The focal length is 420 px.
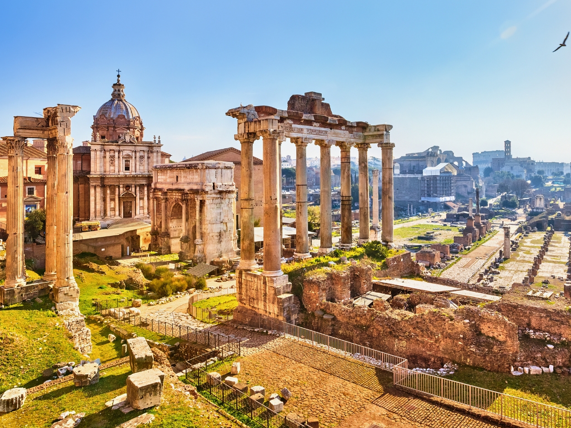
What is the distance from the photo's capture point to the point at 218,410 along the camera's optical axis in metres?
8.89

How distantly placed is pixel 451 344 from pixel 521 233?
71.6m

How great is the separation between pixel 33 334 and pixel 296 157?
1053 centimetres

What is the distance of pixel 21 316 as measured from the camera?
46.0ft

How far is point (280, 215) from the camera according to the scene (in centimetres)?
1591

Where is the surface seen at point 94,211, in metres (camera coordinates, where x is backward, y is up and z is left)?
(-45.18, 0.28, 19.50)

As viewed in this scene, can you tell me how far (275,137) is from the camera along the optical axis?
599 inches

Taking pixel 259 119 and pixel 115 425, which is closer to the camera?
pixel 115 425

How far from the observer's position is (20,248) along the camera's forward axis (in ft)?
53.5

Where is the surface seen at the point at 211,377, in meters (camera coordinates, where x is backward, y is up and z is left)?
(-10.92, -4.19, 1.87)

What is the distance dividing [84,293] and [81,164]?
2888 cm

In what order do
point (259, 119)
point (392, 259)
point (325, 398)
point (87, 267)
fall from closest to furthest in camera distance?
point (325, 398) → point (259, 119) → point (392, 259) → point (87, 267)

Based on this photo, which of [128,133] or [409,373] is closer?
[409,373]

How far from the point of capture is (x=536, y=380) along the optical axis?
10.4m

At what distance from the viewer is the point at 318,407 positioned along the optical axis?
9.52 m

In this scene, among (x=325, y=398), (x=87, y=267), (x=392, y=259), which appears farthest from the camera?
(x=87, y=267)

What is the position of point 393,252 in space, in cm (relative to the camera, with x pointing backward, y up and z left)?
(-2031, -187, -531)

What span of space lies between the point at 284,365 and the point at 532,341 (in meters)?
7.29

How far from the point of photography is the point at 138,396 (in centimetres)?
852

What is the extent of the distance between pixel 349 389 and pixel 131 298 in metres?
15.3

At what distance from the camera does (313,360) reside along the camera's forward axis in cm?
1209

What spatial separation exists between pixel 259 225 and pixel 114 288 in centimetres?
2586

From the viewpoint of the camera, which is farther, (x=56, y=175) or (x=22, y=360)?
(x=56, y=175)
